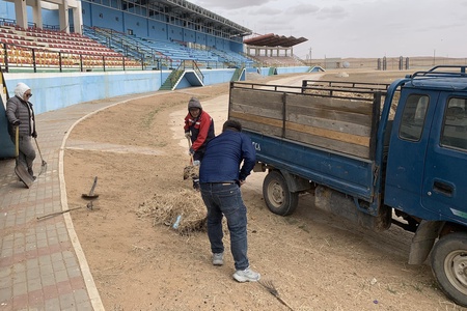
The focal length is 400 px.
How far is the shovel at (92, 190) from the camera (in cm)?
661.7
